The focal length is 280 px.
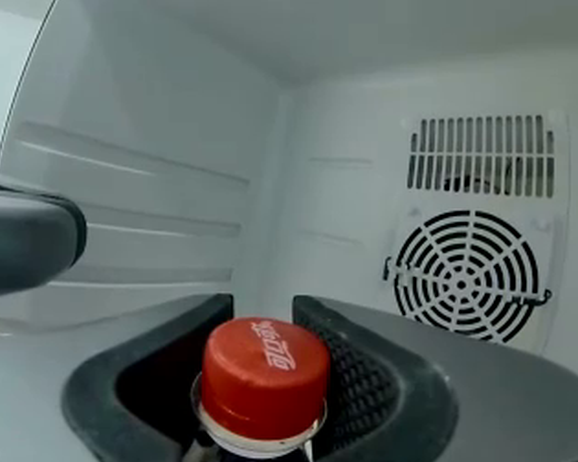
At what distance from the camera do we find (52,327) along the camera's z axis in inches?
6.08

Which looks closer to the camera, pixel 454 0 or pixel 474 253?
pixel 454 0

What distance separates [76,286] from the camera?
0.529ft

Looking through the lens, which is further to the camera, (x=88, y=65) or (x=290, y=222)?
(x=290, y=222)

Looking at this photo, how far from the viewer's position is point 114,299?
0.184 m

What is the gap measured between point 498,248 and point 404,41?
0.451 feet

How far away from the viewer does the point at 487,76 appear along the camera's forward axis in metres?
0.139

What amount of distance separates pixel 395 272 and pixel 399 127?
103mm

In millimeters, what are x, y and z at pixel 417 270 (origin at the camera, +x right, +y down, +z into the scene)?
(84, 28, 179)

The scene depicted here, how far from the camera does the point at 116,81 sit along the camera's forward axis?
0.472 feet

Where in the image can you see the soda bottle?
(263, 384)

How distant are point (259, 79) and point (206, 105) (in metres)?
0.059

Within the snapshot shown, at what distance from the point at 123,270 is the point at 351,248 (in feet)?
0.555

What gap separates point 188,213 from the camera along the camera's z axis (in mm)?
213

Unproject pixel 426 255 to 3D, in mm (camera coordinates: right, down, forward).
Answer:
(89, 19, 174)

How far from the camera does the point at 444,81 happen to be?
0.158m

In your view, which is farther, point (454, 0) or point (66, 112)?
point (66, 112)

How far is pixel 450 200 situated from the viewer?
0.164 m
